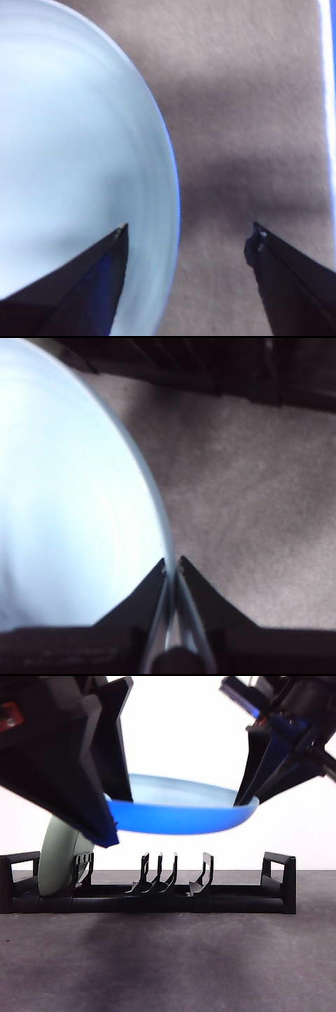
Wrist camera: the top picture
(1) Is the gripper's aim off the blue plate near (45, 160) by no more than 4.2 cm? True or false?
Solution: false
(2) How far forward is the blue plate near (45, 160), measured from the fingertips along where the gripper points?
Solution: 0.079 m
